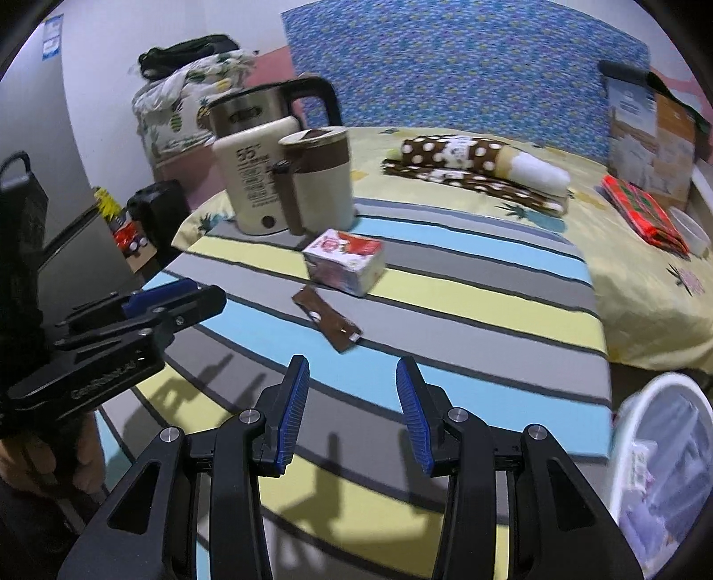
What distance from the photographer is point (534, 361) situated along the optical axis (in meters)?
0.183

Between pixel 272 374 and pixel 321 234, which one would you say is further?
pixel 321 234

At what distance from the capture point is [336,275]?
0.265 meters

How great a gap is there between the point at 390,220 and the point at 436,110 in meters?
1.075

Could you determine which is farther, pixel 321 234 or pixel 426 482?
pixel 321 234

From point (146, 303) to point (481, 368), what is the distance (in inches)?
9.70

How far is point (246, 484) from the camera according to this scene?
0.051 metres

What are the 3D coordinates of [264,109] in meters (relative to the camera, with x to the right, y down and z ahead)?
(-0.111, -0.245, 0.287)

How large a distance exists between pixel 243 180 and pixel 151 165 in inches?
46.31

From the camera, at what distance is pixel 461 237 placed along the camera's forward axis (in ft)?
1.048

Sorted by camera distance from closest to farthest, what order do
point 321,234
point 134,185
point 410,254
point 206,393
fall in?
point 206,393 < point 410,254 < point 321,234 < point 134,185

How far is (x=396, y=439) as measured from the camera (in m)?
0.162

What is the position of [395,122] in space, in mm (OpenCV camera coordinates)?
(232, -861, 1148)

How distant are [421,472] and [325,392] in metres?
0.091

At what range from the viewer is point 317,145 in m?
0.273

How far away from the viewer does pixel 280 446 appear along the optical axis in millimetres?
69

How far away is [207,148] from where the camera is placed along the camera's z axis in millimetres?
879

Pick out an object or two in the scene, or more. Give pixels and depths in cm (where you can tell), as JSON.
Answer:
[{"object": "small red-and-white carton", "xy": [343, 261], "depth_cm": 25.9}, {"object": "white lined bin", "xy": [660, 446]}, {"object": "flat brown wrapper", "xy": [328, 319], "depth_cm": 23.4}]
